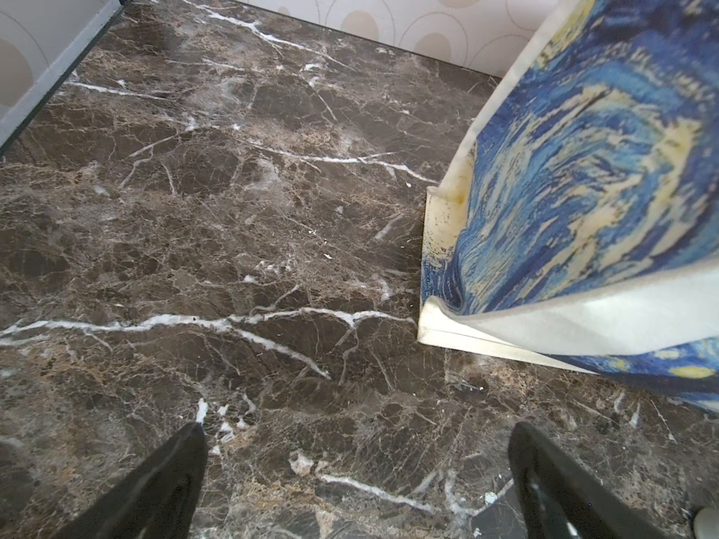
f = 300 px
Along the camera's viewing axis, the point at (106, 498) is 0.065 m out.
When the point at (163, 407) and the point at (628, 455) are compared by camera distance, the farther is the point at (628, 455).
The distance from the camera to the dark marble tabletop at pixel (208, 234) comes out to 0.260 m.
